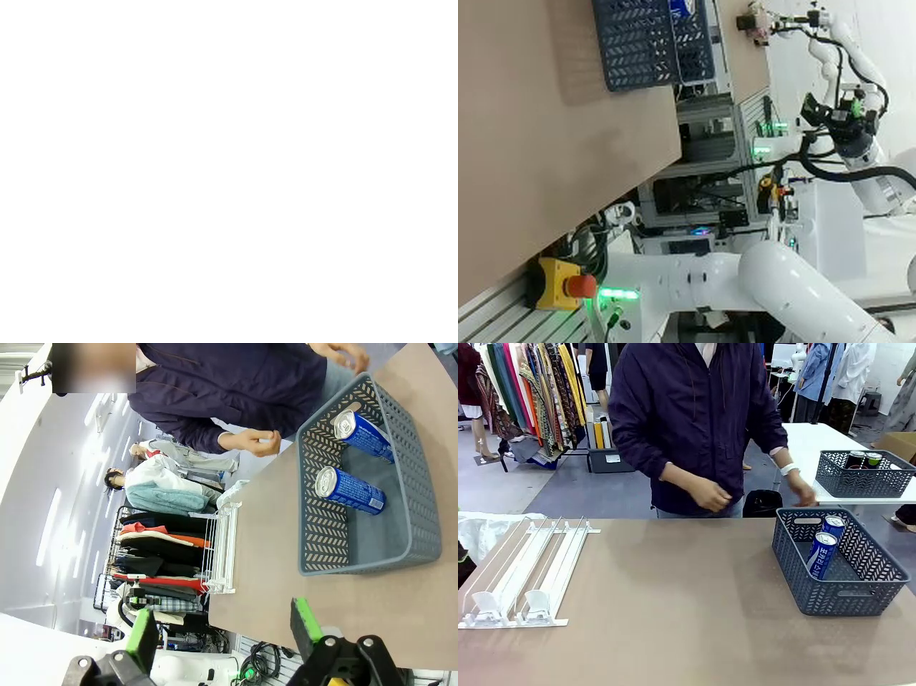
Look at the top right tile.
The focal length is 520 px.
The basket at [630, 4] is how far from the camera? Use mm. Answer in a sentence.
From where the picture was taken, the basket at [630, 4] is about 772mm away.
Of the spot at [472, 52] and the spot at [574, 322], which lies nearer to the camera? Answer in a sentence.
Of the spot at [472, 52] and the spot at [574, 322], nearest the camera position is the spot at [472, 52].
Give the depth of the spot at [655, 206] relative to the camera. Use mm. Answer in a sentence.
From where the picture was taken, the spot at [655, 206] is about 2942mm away.
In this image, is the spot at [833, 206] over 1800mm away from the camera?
yes
